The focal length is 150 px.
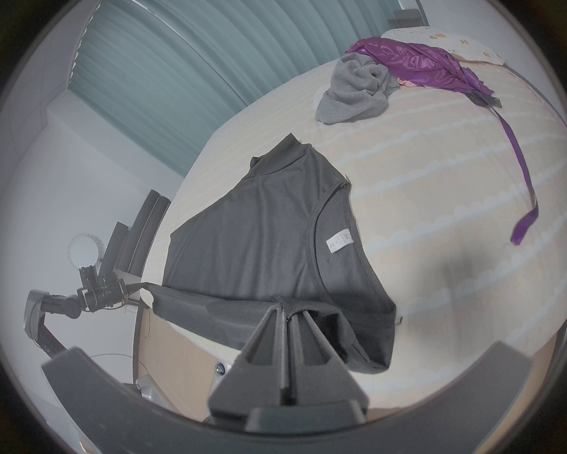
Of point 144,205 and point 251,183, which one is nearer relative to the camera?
point 251,183

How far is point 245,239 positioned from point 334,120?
0.318 meters

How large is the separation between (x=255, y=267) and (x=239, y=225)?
10.8 cm

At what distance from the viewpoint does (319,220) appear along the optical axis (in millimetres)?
215

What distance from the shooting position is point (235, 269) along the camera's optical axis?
260 millimetres

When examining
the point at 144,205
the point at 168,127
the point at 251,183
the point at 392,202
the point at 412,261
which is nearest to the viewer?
the point at 412,261

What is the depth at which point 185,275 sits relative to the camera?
356mm

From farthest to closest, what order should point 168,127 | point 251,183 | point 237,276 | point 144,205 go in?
1. point 144,205
2. point 168,127
3. point 251,183
4. point 237,276

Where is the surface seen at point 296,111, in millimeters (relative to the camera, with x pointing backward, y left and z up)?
(-446, -45, 395)

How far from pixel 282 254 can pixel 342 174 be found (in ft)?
0.519

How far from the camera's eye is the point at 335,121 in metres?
0.289

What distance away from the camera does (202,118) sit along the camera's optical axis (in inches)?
54.06

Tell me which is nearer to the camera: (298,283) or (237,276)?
(298,283)

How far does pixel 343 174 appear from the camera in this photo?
229mm

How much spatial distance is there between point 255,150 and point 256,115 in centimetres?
42.5

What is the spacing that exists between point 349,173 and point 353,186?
0.085ft

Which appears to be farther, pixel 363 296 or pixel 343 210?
pixel 343 210

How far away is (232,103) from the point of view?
1.224 m

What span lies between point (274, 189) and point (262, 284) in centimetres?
17.6

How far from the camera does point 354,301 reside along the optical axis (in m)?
0.143

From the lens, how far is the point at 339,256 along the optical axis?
172 mm

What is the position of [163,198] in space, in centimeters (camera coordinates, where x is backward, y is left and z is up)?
(-189.1, 177.9, 42.6)

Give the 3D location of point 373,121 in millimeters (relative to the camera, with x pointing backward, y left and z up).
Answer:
(-241, -181, 210)
